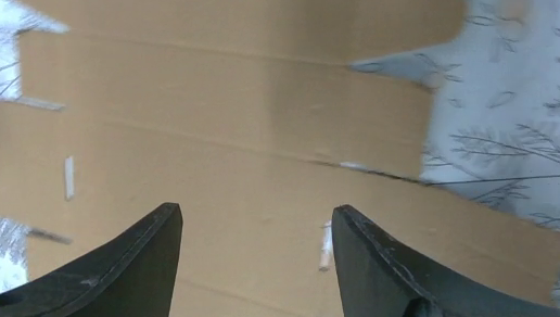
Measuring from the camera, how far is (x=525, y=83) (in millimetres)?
204

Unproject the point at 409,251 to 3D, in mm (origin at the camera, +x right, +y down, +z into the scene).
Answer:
(28, 20, 104)

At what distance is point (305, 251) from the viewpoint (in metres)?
0.260

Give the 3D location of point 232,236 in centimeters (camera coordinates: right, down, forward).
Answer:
(-2.8, 4.5, 27.3)

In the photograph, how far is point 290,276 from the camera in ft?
0.877

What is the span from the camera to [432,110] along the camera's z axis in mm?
218

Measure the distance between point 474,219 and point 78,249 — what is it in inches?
9.87

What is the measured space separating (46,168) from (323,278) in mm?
197

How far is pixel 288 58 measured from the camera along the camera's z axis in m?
0.234

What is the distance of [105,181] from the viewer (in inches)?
11.57

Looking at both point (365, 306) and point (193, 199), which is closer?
point (365, 306)

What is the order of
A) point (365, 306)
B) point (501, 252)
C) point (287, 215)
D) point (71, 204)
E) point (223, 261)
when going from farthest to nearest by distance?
point (71, 204) → point (223, 261) → point (287, 215) → point (501, 252) → point (365, 306)

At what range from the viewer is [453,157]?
221mm

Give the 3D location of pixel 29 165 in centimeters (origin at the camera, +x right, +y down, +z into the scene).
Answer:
(-17.2, 0.5, 31.3)

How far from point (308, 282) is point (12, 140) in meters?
0.222

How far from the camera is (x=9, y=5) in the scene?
28.5 centimetres

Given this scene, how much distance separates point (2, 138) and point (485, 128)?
302 mm

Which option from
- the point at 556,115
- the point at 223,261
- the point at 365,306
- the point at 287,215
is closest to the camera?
the point at 365,306

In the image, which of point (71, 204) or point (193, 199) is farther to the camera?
point (71, 204)

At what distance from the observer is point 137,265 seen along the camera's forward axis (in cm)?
9.5

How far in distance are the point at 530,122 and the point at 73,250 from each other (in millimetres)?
287

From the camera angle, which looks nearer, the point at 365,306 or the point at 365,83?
the point at 365,306

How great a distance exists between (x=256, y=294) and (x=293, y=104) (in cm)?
11.7
